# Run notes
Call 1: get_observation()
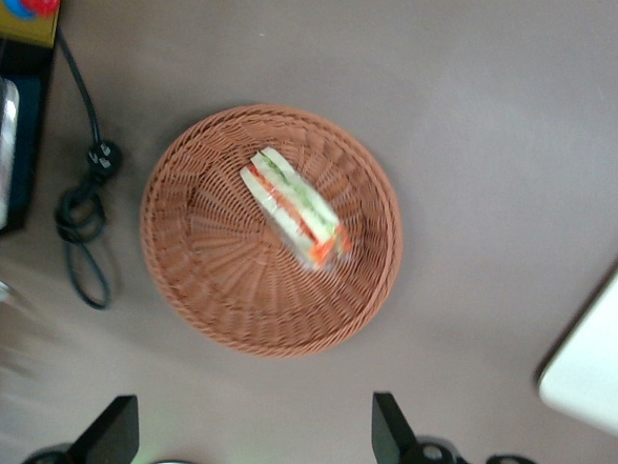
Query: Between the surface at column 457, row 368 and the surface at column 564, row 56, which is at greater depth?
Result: surface at column 457, row 368
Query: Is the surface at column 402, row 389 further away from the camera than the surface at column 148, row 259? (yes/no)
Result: Yes.
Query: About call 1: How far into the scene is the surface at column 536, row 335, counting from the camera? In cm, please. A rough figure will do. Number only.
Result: 52
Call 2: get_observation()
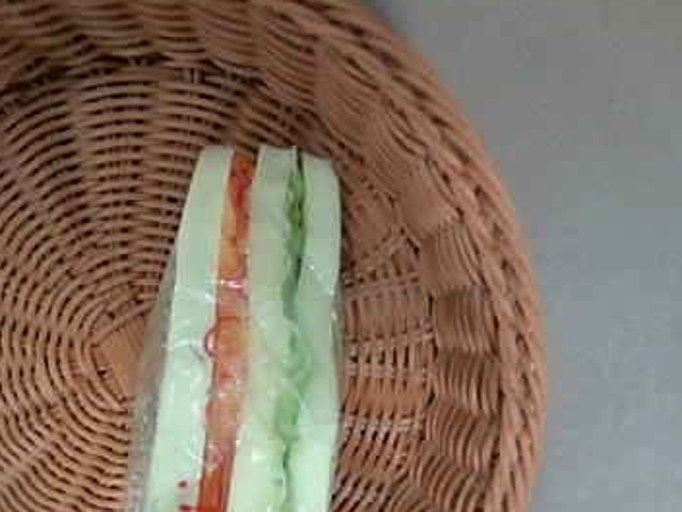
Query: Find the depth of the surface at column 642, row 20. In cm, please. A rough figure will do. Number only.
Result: 27
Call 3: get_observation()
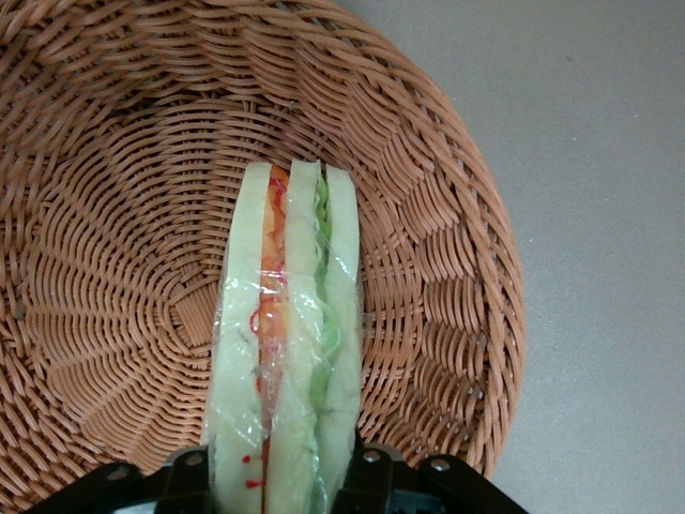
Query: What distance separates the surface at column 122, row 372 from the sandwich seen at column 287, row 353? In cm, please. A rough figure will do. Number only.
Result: 14
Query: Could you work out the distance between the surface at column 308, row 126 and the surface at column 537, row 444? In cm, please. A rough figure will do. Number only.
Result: 20
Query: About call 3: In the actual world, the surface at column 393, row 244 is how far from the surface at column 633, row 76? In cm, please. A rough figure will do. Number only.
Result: 13
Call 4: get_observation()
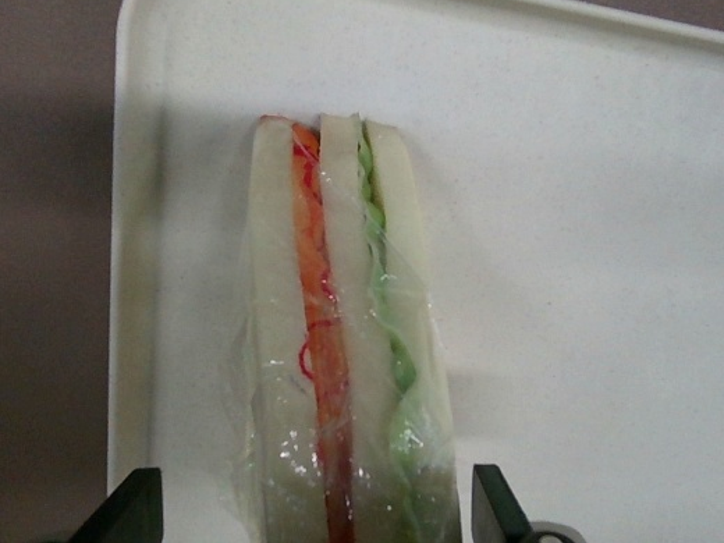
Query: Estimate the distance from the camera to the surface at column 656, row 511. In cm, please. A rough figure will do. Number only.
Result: 23
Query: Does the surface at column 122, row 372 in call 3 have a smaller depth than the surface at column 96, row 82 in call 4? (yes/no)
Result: No.
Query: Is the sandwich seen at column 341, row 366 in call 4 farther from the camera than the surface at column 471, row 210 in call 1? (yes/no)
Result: No.
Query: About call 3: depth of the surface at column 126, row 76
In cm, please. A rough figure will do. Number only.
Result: 19
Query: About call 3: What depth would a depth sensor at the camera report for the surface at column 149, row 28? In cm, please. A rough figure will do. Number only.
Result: 17
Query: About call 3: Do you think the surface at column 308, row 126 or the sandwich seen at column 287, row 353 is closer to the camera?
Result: sandwich seen at column 287, row 353
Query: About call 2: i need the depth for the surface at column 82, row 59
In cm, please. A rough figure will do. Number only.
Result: 28
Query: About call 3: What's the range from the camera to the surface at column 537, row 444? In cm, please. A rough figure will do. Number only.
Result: 22
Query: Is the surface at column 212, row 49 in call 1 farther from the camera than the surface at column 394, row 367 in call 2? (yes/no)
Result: Yes.
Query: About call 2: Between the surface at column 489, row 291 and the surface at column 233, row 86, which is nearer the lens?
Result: surface at column 489, row 291
